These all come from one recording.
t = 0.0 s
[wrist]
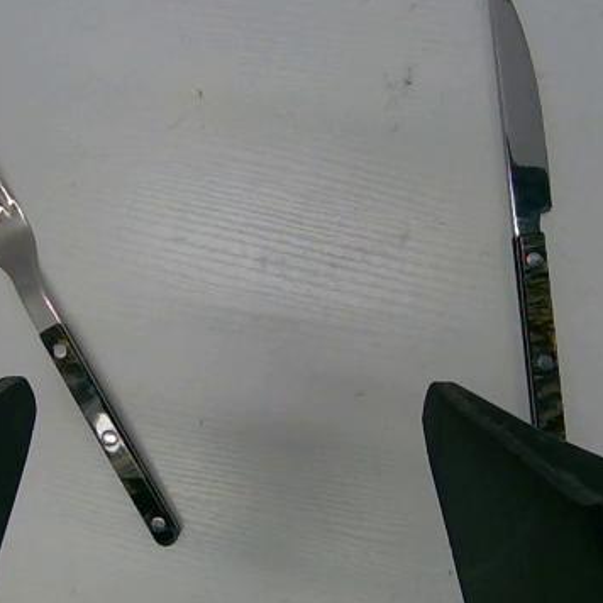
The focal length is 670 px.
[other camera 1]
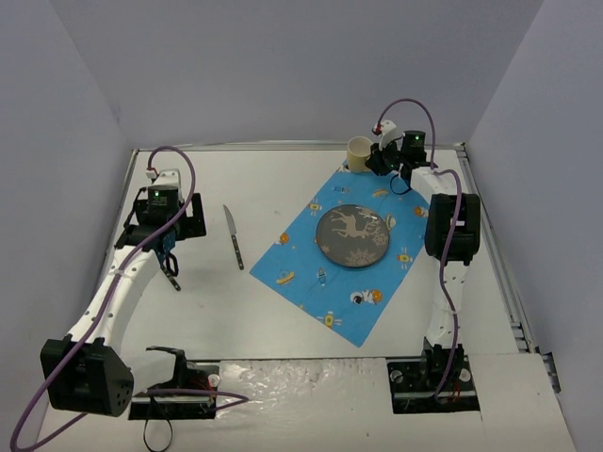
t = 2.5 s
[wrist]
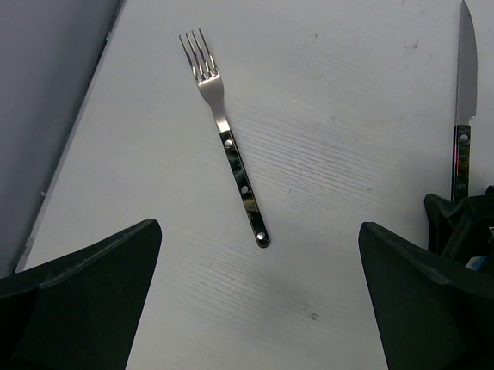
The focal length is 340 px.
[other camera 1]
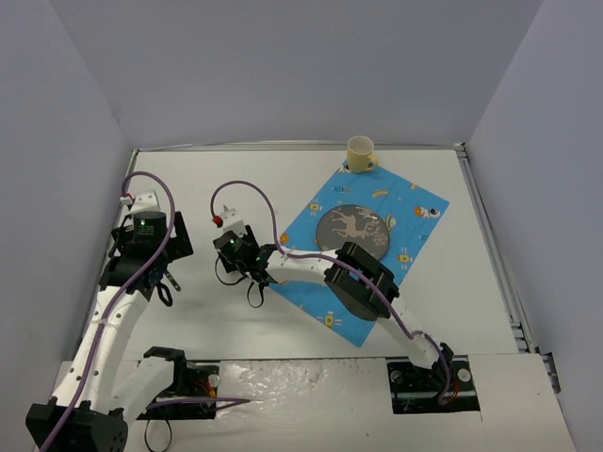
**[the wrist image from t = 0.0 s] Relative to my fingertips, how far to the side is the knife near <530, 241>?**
right: 128 mm

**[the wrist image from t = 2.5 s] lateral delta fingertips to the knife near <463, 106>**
right: 184 mm

